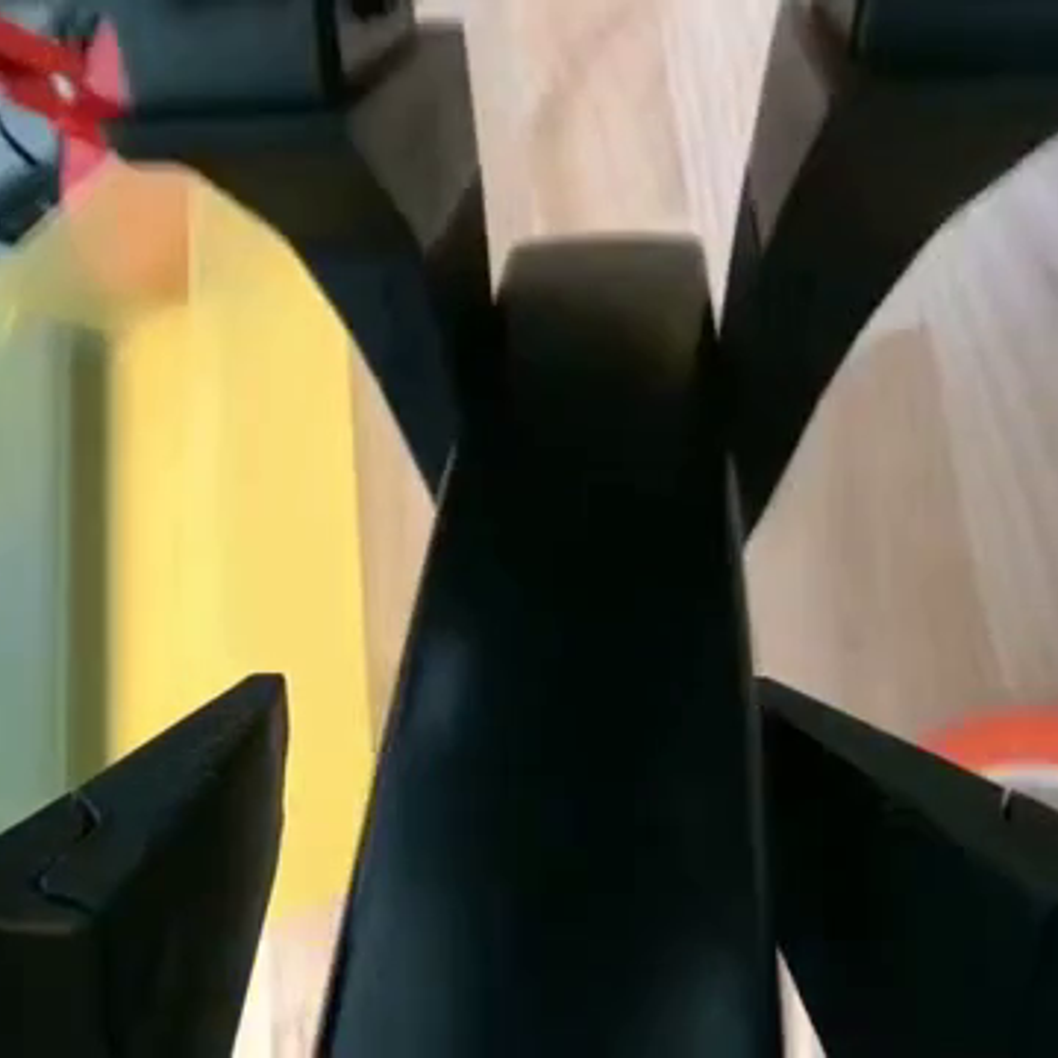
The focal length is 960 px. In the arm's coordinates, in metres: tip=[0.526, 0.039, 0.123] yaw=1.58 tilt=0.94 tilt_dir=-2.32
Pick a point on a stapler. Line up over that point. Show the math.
Stapler: at (592, 589)
Spot straight below the gripper: (879, 734)
Gap right in the image ≈ 0.019 m (measured parallel to the ground, though from here the point appears left of the landing spot)
Gap up in the image ≈ 0.010 m
Image right, in the arm's axes = (cos(yaw), sin(yaw)) = (cos(1.58), sin(1.58)) = (-0.009, 1.000)
Image up, in the arm's axes = (-sin(yaw), cos(yaw)) = (-1.000, -0.009)
Move = gap right × image right + gap up × image up = 0.019 × (-0.009, 1.000) + 0.010 × (-1.000, -0.009) = (-0.010, 0.019) m
New position = tip + move = (0.526, 0.039) + (-0.010, 0.019) = (0.516, 0.058) m
Length of the move = √((-0.010)² + 0.019²) = 0.021 m
Lined up before moving (within 0.02 m)? 0.021 ≥ 0.02, so no
